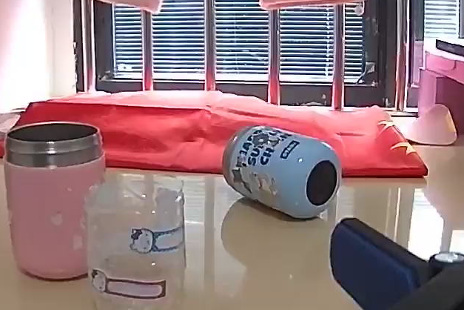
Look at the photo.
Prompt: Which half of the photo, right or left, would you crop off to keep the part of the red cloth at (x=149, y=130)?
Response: right

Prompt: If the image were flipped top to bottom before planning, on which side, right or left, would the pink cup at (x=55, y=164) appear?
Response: left

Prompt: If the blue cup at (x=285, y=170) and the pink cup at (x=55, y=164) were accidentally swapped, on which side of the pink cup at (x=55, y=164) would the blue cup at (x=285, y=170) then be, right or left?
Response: left

